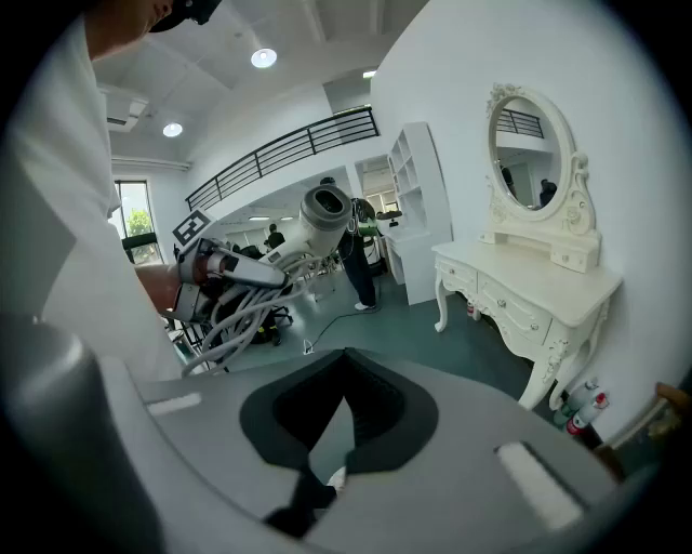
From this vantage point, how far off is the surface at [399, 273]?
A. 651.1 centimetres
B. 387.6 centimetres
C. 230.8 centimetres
C
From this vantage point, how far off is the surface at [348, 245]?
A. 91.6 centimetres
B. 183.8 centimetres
B
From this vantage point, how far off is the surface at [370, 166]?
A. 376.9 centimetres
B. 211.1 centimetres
A
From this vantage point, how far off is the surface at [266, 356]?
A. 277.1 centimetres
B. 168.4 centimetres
B
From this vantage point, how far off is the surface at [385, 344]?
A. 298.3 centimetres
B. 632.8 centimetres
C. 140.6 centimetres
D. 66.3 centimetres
C
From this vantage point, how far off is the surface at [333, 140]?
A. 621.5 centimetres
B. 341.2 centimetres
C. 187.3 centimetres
B
